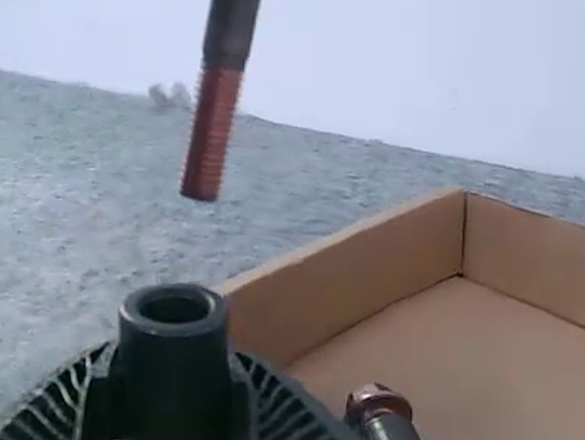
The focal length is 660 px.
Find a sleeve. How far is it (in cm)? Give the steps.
Position in the image: (172, 384)
Opposite edges: (117, 396), (230, 391)
Span in the image = sqrt((230 - 117)**2 + (396 - 391)**2) = 113 px
True span ~ 2.0 cm
Depth = focal length * true span / span in the image = 660 * 2.0 / 113 = 11.7 cm
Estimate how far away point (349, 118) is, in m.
0.513
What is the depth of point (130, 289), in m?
0.300
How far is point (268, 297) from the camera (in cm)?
23.8
